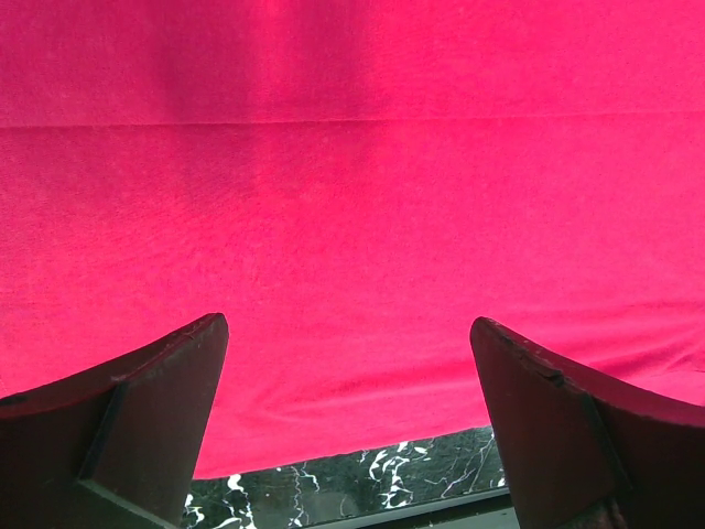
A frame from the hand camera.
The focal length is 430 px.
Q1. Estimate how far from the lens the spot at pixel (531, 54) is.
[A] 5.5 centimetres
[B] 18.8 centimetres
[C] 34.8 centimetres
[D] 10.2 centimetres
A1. B

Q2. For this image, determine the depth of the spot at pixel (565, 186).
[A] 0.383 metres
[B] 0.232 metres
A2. B

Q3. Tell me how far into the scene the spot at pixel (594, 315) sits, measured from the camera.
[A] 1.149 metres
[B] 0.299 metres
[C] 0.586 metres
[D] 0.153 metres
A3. B

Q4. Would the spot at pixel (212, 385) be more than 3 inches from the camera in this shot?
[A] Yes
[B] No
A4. A

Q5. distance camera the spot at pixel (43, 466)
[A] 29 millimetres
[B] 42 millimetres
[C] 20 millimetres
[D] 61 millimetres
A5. D

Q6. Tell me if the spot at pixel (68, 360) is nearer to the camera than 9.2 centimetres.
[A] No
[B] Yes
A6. A

